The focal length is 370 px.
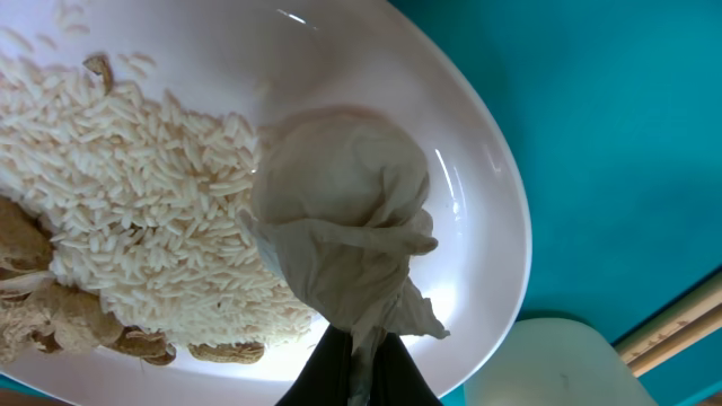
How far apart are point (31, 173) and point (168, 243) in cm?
3.8

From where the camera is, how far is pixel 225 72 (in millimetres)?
85

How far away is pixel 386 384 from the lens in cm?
6.1

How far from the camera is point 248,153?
9.6 cm

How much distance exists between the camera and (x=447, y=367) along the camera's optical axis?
0.132m

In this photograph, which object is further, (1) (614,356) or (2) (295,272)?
(1) (614,356)

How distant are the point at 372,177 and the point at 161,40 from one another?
0.186 feet

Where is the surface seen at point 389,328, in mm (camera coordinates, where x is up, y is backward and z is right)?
(-29, -85, 6)

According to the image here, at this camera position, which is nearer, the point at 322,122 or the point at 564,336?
the point at 322,122

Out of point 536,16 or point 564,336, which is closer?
point 536,16

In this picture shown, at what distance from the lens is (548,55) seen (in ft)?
0.281

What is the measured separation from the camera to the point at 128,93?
8.8cm

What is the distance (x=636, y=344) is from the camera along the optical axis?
0.149m

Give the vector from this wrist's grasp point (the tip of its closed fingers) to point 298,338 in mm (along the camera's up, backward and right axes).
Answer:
(-18, -46, -24)

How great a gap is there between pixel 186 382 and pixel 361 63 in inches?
5.99

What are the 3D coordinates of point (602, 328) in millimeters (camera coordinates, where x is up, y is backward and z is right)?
(-50, -147, 97)

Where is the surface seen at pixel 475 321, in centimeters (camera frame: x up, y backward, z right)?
(-3.9, -11.9, 3.7)

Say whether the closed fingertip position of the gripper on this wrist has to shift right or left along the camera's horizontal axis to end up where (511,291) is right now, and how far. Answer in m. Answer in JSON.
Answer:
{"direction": "right", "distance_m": 0.043}

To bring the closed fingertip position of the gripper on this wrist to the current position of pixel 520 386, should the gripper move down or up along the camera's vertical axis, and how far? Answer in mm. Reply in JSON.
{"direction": "down", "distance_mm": 30}

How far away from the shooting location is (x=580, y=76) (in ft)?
0.290

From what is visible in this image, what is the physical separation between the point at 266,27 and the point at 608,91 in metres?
0.084

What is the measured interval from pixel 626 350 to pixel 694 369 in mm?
25

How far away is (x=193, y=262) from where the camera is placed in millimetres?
108

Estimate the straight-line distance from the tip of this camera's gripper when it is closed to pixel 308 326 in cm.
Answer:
4.7

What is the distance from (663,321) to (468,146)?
0.391 ft
